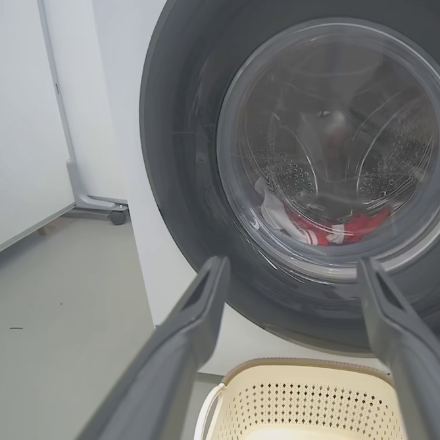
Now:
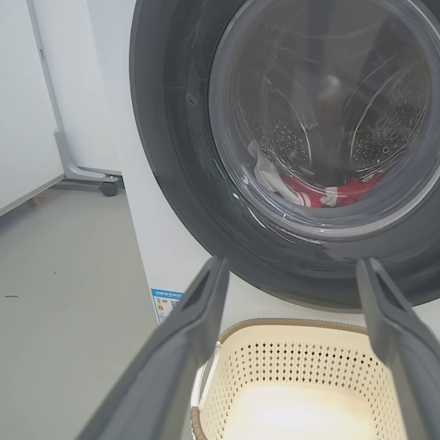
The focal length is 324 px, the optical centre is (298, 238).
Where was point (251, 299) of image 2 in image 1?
[256, 340]
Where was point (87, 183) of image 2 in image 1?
[97, 211]
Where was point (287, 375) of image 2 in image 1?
[292, 417]
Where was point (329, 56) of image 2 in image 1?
[336, 99]
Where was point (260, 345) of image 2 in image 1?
[265, 386]
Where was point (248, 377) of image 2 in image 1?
[253, 418]
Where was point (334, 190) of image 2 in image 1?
[341, 228]
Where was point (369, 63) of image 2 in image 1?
[375, 106]
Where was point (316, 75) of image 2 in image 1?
[323, 111]
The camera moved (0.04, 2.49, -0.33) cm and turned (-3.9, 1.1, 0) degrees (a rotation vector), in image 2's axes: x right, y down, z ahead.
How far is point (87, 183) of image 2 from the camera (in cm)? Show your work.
Same point in image 1: (97, 211)
Lens distortion: small
Without the rotation = (97, 211) rotated by (3.9, -1.1, 0) degrees = (87, 188)
Shift in y = 188 − 183 = 5 px, too small to triangulate
Depth ≈ 127.6 cm
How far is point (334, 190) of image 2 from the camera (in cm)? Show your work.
Same point in image 1: (341, 228)
Lens distortion: small
Without the rotation = (341, 228) rotated by (3.9, -1.1, 0) degrees = (335, 206)
Shift in y = 206 − 190 = 16 px
Pixels from centre = 206 − 238 = -32 px
Depth = (focal length × move down − pixels from centre × move ahead) ÷ shift = (324 × 2.49 − (-32) × (-0.33)) ÷ 16 = (806.76 − 10.56) ÷ 16 = 796.2 ÷ 16 = 49.8 cm
